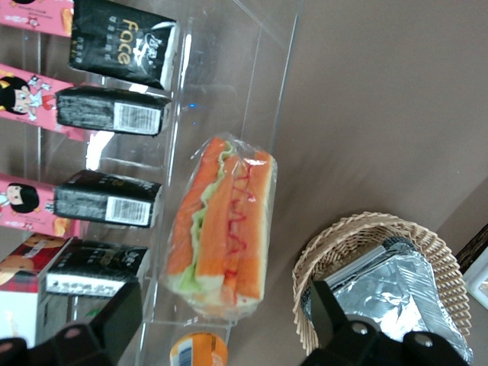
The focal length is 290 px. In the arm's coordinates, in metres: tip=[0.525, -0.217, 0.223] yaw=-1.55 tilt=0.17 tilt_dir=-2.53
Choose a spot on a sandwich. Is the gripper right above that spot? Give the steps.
Sandwich: pixel (217, 259)
Spot straight below the gripper: (228, 284)
Offset right in the picture ≈ -0.004 m
Offset up in the picture ≈ 0.026 m
Picture right, in the arm's axes = (cos(yaw), sin(yaw)) = (cos(-1.55), sin(-1.55)) = (0.021, -1.000)
Picture up, in the arm's axes = (-sin(yaw), cos(yaw)) = (1.000, 0.021)
Move = offset right × picture right + offset up × picture up = -0.004 × (0.021, -1.000) + 0.026 × (1.000, 0.021) = (0.026, 0.005) m
New position = tip + move = (0.525, -0.217) + (0.026, 0.005) = (0.551, -0.212) m
Length of the move = √(0.026² + 0.005²) = 0.026 m
Lined up (within 0.02 m)? 0.026 ≥ 0.02, so no
